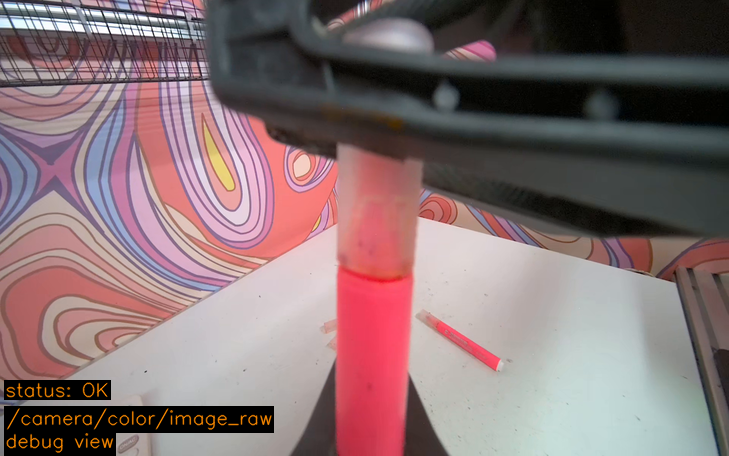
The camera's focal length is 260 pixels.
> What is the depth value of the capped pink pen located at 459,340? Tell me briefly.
Maybe 37.6 centimetres.
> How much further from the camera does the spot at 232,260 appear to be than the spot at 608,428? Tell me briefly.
31.9 centimetres, approximately.
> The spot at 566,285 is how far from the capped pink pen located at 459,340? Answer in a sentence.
I'd say 24.7 centimetres.
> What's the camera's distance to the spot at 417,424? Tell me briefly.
Close to 6.4 centimetres.
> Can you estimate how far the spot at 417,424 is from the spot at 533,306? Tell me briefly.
Looks like 45.9 centimetres.
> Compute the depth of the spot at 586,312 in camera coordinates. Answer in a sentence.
The depth is 40.8 centimetres.
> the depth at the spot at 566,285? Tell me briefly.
Roughly 46.2 centimetres from the viewpoint.
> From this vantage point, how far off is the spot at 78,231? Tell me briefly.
40.7 centimetres from the camera.
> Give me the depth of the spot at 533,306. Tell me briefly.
Close to 42.8 centimetres.
